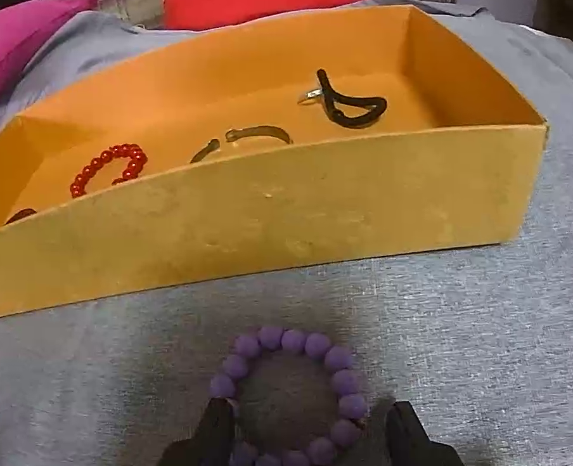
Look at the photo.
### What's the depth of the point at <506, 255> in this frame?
15.7 cm

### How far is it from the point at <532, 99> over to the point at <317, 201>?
22.0 cm

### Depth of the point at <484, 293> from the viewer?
14.6 cm

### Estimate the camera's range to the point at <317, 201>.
14.0 cm

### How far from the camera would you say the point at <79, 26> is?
51.2 cm

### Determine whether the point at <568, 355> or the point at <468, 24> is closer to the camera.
the point at <568, 355>

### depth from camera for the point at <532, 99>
24.1 cm

